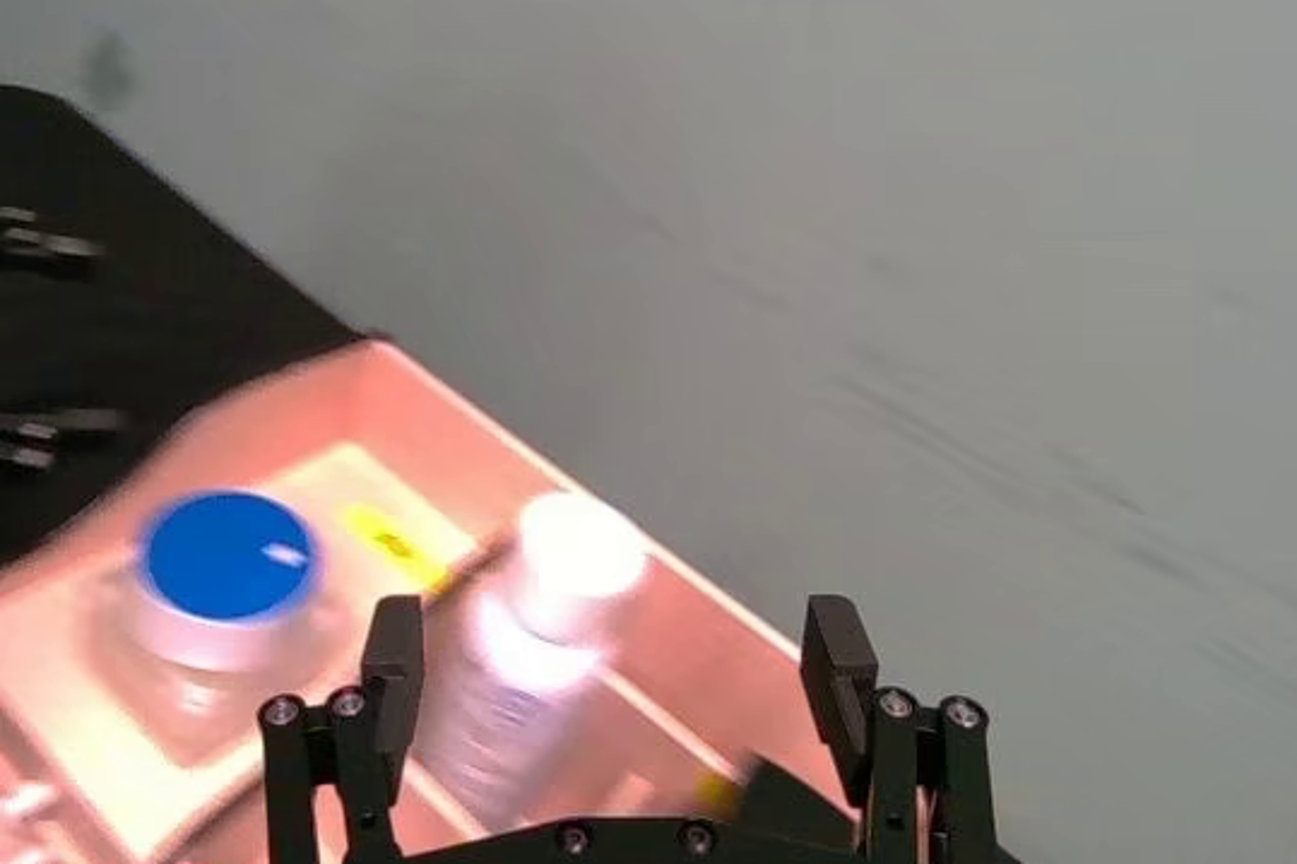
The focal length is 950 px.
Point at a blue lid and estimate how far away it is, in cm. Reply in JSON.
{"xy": [227, 557], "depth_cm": 27.1}
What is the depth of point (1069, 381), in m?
0.41
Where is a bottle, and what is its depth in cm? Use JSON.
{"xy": [516, 677], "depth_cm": 25.8}
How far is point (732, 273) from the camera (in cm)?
49.2
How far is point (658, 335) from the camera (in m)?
0.53
